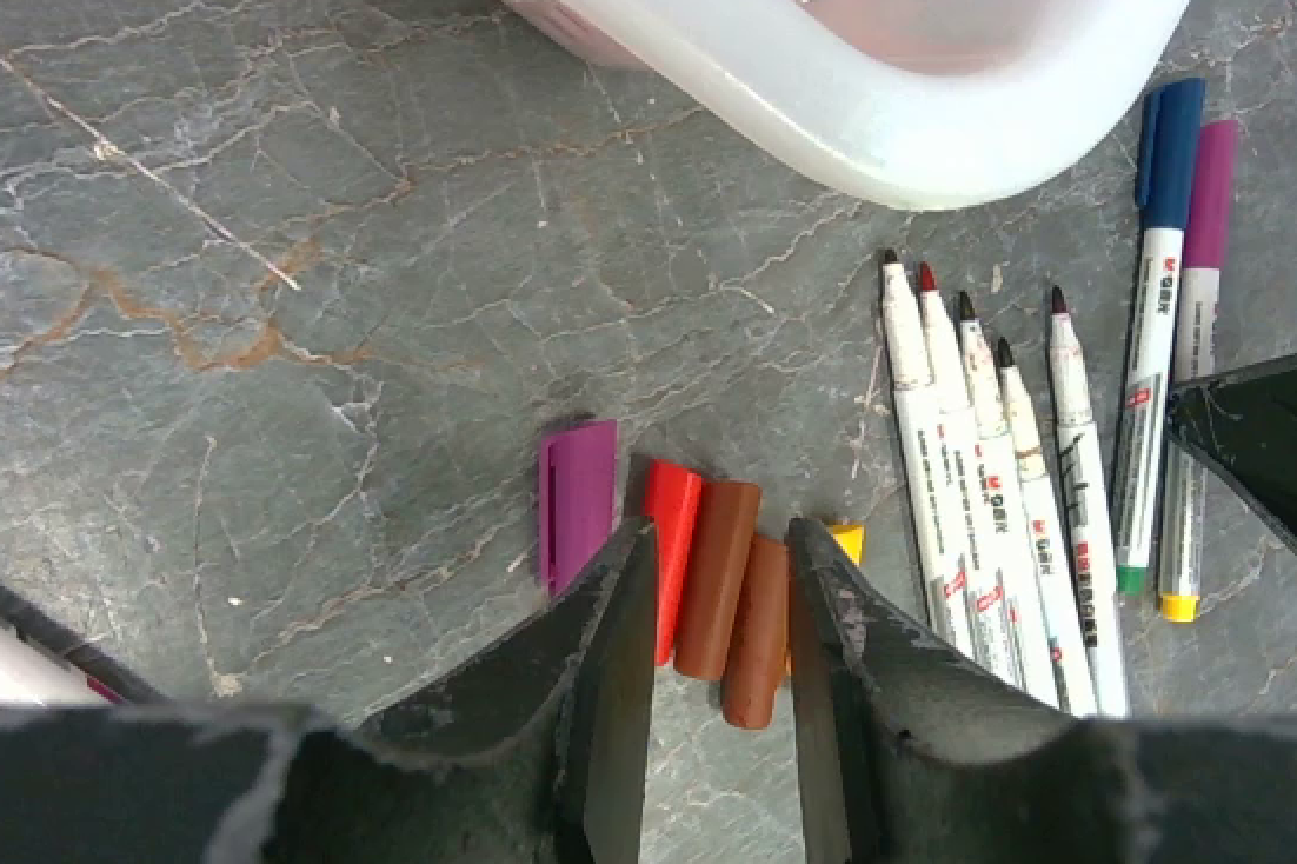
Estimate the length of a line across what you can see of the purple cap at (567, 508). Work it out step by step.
Actual size ≈ 1.4 cm
Edge pixels: (540, 508), (613, 508)
Apparent size = 613 - 540 = 73 px
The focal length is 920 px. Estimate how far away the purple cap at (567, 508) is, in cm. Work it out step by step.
Distance from the camera = focal length × actual size / apparent size = 920 × 1.4 / 73 = 17.6 cm
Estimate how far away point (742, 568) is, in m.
0.192
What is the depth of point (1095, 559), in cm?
24.2
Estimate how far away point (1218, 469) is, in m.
0.241
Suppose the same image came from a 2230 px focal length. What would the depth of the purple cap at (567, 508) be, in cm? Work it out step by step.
Distance from the camera = focal length × actual size / apparent size = 2230 × 1.4 / 73 = 42.8 cm
